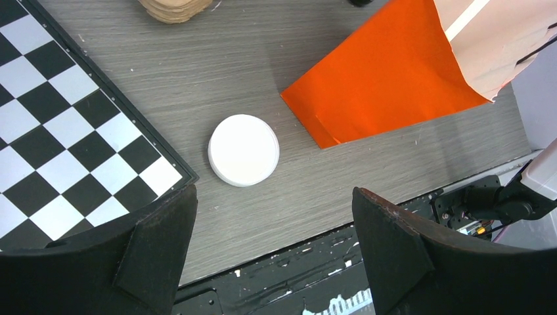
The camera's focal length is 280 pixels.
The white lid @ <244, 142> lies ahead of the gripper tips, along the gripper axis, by one hundred seventy-one millimetres.
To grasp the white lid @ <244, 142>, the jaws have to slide left.
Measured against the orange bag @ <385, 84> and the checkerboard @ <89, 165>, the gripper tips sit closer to the orange bag.
